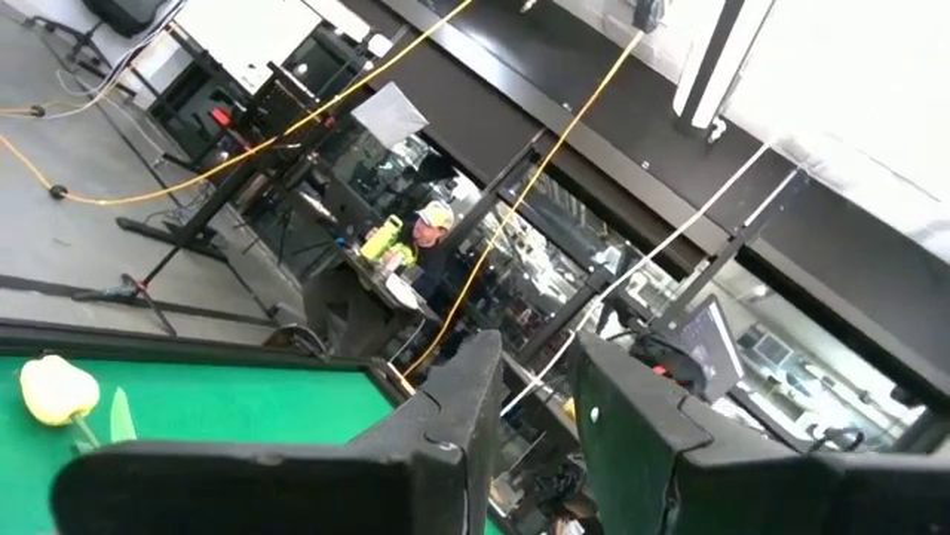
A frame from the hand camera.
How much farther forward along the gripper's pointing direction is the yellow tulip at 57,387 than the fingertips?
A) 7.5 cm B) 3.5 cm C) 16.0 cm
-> C) 16.0 cm
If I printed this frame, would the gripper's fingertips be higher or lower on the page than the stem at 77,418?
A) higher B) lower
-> A) higher
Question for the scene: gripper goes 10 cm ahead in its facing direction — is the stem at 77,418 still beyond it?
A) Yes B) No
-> A) Yes
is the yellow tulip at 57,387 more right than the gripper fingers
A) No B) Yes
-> A) No
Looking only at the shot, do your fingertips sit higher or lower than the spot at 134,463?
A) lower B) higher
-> B) higher
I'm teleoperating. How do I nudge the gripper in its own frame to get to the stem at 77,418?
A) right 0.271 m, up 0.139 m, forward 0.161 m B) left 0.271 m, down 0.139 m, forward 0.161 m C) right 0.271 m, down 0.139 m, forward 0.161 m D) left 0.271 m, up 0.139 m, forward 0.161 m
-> B) left 0.271 m, down 0.139 m, forward 0.161 m
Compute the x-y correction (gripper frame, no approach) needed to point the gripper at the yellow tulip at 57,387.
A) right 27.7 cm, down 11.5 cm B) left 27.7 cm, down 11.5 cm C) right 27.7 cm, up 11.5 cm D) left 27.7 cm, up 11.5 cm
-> B) left 27.7 cm, down 11.5 cm
